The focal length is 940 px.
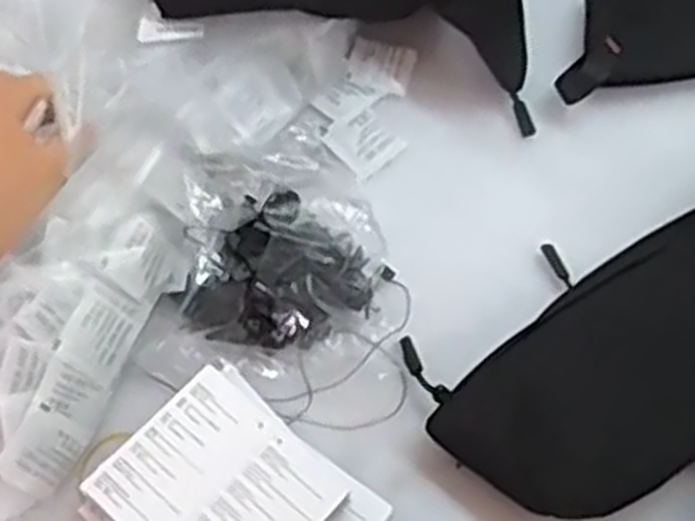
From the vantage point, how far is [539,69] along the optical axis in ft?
2.051

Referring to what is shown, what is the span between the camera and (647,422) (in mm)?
470

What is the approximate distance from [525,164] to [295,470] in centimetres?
25.2

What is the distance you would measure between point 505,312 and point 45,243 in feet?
0.836

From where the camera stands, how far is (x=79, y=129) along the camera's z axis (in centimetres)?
51.9

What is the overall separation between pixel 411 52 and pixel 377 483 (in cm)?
29.1

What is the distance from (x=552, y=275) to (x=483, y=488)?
0.436 ft

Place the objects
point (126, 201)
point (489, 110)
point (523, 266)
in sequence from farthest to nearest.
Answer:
point (489, 110), point (523, 266), point (126, 201)

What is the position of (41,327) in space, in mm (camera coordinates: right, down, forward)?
(-155, 34, 467)

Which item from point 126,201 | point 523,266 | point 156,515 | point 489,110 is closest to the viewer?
point 156,515

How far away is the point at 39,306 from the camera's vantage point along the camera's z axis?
46.7 cm

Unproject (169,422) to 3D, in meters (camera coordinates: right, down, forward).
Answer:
(-0.091, 0.083, 0.473)

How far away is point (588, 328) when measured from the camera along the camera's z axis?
493 millimetres

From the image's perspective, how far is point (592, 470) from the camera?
1.541 ft

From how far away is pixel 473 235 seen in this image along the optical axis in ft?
1.872

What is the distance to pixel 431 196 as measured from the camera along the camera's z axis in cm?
58.4

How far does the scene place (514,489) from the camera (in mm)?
479

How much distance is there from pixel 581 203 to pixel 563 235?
1.04 inches

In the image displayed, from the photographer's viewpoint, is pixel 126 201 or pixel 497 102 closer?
pixel 126 201

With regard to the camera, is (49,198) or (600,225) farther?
(600,225)

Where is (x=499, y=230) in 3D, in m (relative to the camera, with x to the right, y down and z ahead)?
(0.090, -0.017, 0.572)

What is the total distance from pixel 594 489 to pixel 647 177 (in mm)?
206

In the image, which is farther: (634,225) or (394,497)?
(634,225)
